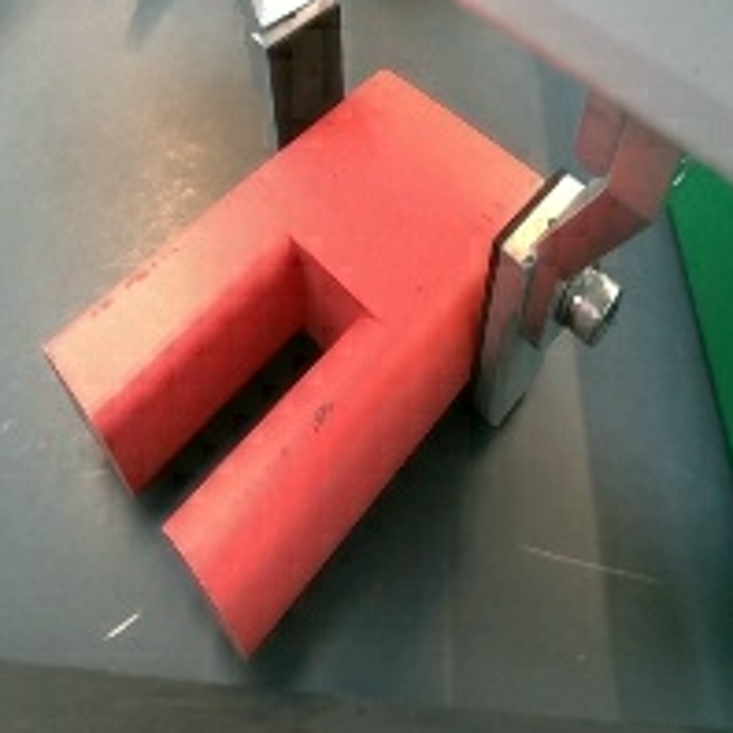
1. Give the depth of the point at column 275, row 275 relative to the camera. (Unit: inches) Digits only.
5.3
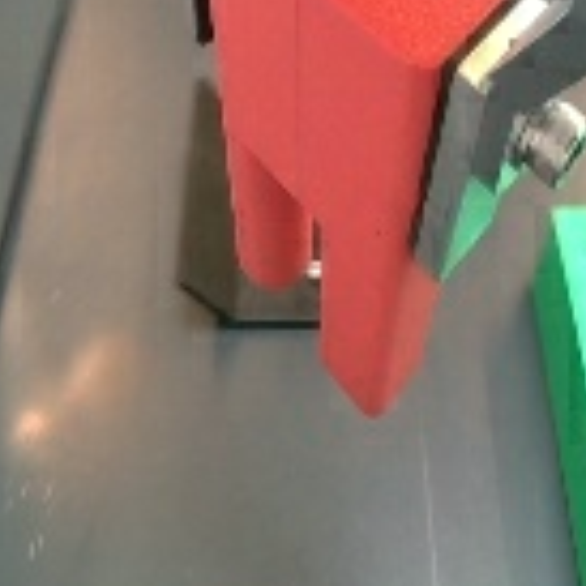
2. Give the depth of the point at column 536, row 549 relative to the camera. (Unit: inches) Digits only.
12.9
